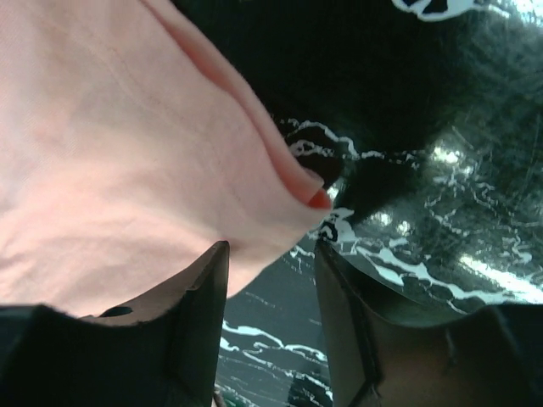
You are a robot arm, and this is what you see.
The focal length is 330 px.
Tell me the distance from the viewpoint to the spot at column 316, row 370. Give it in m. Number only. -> 0.25
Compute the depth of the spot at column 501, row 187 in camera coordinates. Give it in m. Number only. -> 0.11
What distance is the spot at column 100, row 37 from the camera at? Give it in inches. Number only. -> 4
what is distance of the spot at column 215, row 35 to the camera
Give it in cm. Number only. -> 10
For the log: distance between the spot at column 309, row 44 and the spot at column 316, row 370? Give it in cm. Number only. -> 24
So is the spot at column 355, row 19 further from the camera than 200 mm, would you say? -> no
